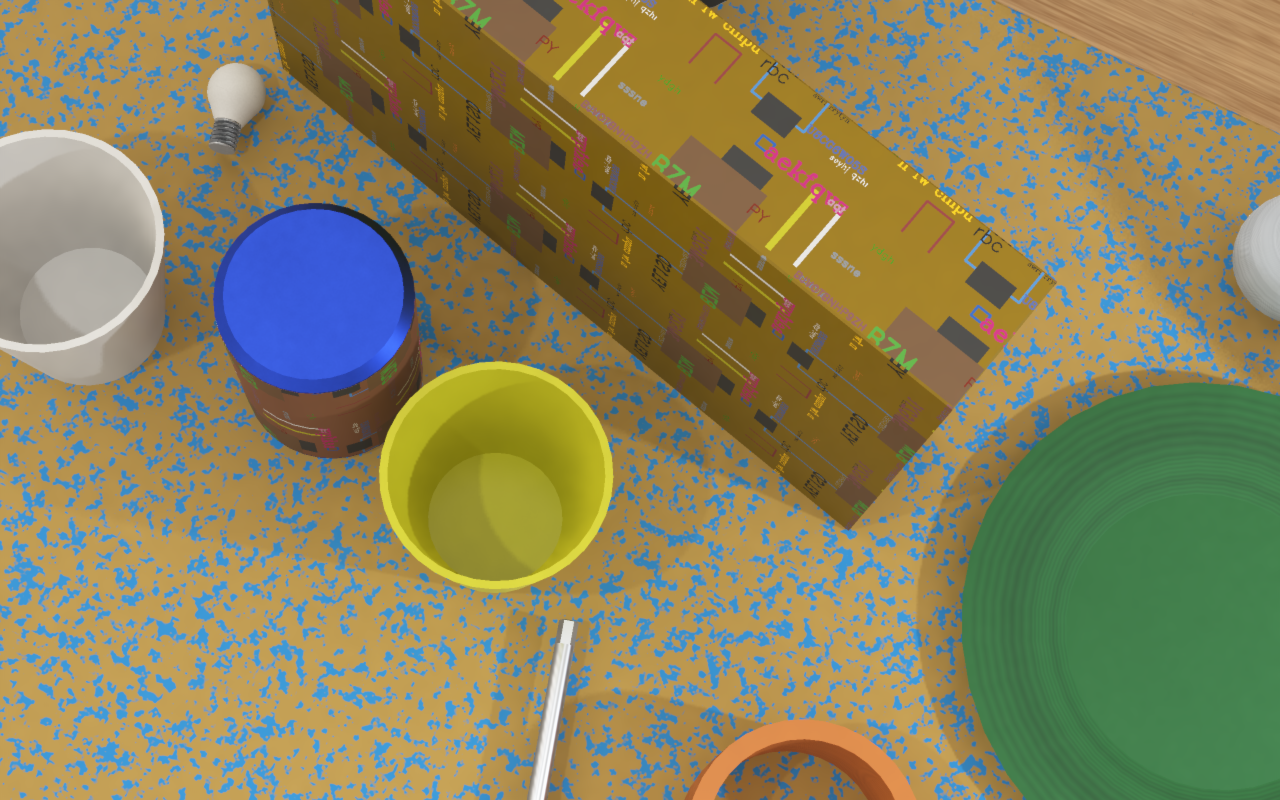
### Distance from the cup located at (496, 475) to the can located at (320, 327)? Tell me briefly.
Around 12.8 centimeters, point to point.

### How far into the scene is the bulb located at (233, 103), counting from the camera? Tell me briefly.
About 86.3 centimeters.

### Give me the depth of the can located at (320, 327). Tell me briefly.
74.8 centimeters, roughly.

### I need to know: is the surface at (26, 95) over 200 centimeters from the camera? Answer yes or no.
no

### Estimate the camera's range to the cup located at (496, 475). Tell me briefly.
Maybe 84.7 centimeters.

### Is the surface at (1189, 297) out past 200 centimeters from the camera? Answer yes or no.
no

